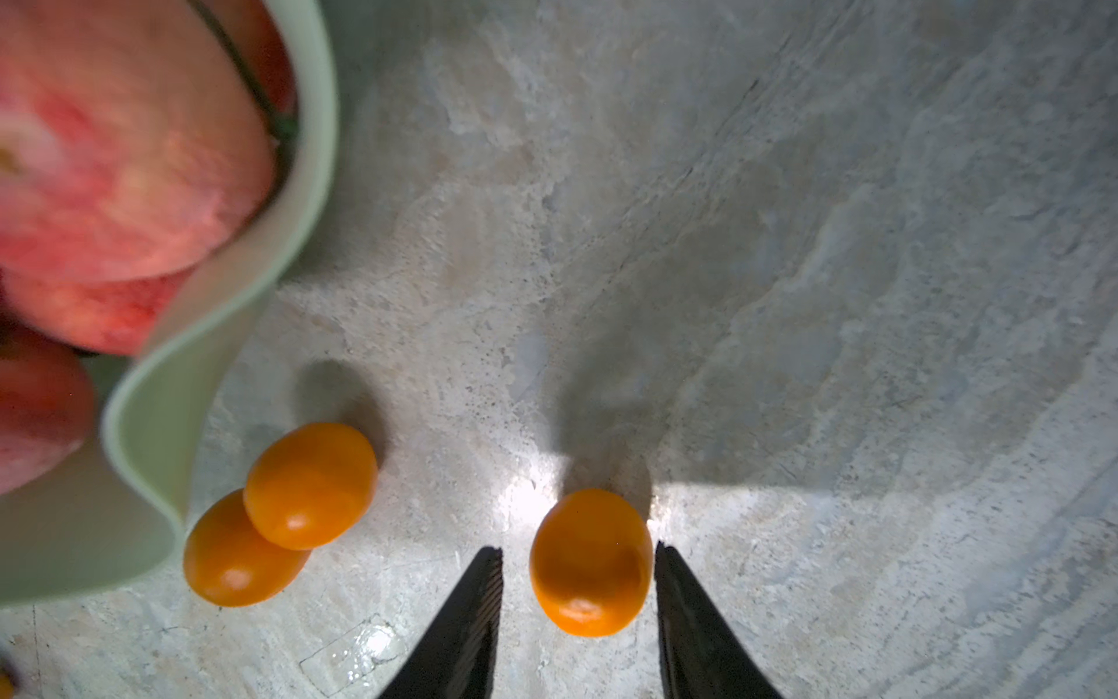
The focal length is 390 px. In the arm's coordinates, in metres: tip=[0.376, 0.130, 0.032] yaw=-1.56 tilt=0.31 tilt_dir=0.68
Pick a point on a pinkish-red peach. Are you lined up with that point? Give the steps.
Pinkish-red peach: pixel (137, 161)
Going straight down, the gripper lands at: (570, 568)
Gap right in the image ≈ -0.045 m
Gap up in the image ≈ 0.079 m
Image right, in the arm's axes = (cos(yaw), sin(yaw)) = (cos(-1.56), sin(-1.56)) = (0.011, -1.000)
Image up, in the arm's axes = (-sin(yaw), cos(yaw)) = (1.000, 0.011)
Move = gap right * image right + gap up * image up = -0.045 * (0.011, -1.000) + 0.079 * (1.000, 0.011) = (0.079, 0.046) m
Target = tip + move = (0.376, 0.130) + (0.079, 0.046) = (0.455, 0.176) m
Length of the move = sqrt(0.079^2 + 0.046^2) = 0.091 m
Lined up (within 0.02 m)? 0.091 >= 0.02, so no
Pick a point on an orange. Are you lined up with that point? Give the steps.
Orange: pixel (591, 547)
Going straight down, the gripper lands at: (570, 568)
Gap right in the image ≈ 0.004 m
Gap up in the image ≈ 0.005 m
Image right, in the arm's axes = (cos(yaw), sin(yaw)) = (cos(-1.56), sin(-1.56)) = (0.011, -1.000)
Image up, in the arm's axes = (-sin(yaw), cos(yaw)) = (1.000, 0.011)
Move = gap right * image right + gap up * image up = 0.004 * (0.011, -1.000) + 0.005 * (1.000, 0.011) = (0.005, -0.004) m
Target = tip + move = (0.376, 0.130) + (0.005, -0.004) = (0.381, 0.126) m
Length of the move = sqrt(0.005^2 + (-0.004)^2) = 0.006 m
Lined up (within 0.02 m)? 0.006 < 0.02, so yes
